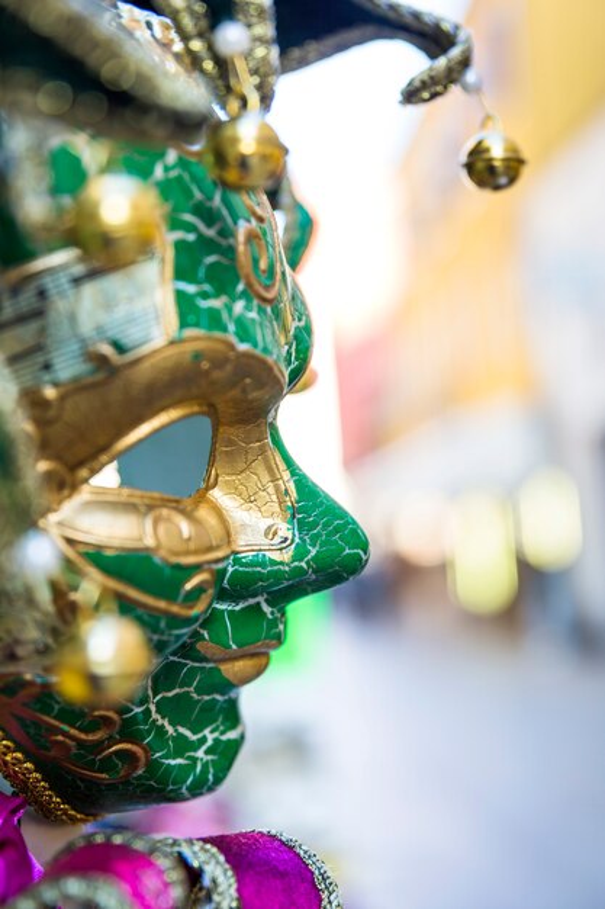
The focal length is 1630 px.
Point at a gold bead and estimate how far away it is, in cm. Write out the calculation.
Position in the image: (103, 662)
Edges: (61, 694), (142, 630)
Apparent size = √((142 − 61)² + (694 − 630)²) = 103 px
Real size ≈ 2.3 cm
Distance from the camera = focal length × real size ÷ apparent size = 1630 × 2.3 ÷ 103 = 36.4 cm
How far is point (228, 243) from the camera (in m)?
0.419
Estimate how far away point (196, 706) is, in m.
0.458
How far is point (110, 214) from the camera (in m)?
0.350
